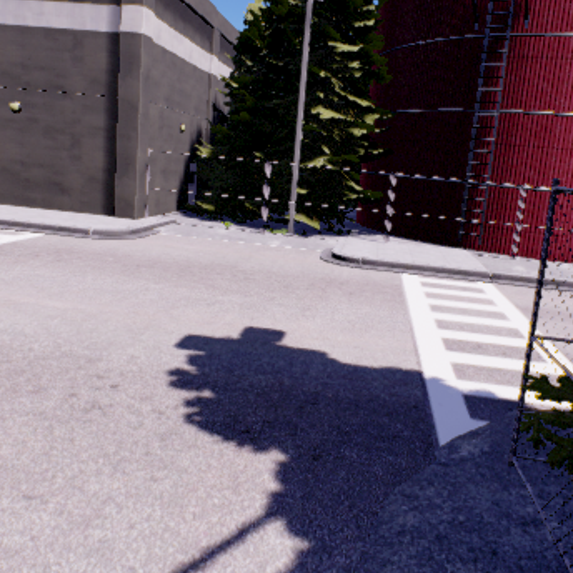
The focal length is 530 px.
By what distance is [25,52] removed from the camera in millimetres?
22146

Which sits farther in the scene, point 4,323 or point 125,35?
point 125,35

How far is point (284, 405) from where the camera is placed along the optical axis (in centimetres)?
728

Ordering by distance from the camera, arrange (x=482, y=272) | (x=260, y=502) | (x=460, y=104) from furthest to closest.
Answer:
(x=460, y=104) → (x=482, y=272) → (x=260, y=502)

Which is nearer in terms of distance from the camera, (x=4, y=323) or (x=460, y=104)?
(x=4, y=323)

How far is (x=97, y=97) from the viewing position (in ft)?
72.3

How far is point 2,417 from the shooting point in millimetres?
6536

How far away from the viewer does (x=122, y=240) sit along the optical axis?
18.9 m

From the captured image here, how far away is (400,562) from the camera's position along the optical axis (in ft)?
14.7

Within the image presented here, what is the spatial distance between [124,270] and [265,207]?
9.17 m

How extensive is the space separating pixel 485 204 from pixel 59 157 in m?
18.2

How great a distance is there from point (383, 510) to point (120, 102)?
20.6 m

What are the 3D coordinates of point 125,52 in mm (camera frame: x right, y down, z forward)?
(-6385, -9455, 21211)

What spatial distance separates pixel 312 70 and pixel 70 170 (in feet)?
36.4

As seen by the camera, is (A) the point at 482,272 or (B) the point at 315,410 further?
(A) the point at 482,272

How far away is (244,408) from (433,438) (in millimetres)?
2438

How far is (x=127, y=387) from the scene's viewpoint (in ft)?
24.7

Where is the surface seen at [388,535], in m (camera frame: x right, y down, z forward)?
(0.92, 2.17, 4.82)

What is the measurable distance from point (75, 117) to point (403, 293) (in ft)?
53.0

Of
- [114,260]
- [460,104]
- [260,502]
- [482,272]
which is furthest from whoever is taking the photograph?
[460,104]

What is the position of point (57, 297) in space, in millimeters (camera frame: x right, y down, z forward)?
(-4722, 171, 11498)

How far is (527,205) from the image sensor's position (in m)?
21.7

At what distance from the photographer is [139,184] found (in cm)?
2245
